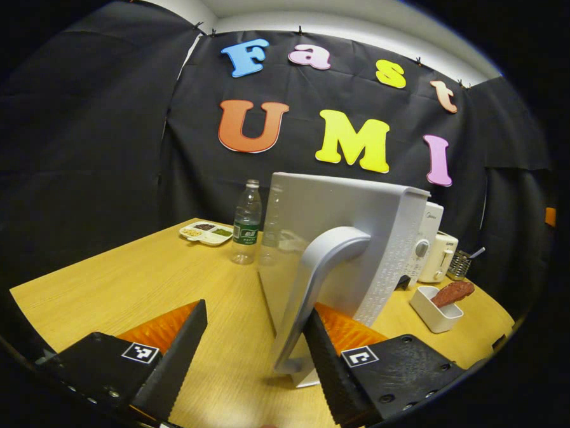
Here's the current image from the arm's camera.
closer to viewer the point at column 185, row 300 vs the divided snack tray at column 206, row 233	point at column 185, row 300
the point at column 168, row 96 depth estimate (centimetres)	66.4
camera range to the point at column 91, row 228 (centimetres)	48.9
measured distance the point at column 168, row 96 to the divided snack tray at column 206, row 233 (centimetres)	74.3
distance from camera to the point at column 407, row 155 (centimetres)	79.5
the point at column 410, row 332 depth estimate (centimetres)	24.8
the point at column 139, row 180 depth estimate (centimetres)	66.1
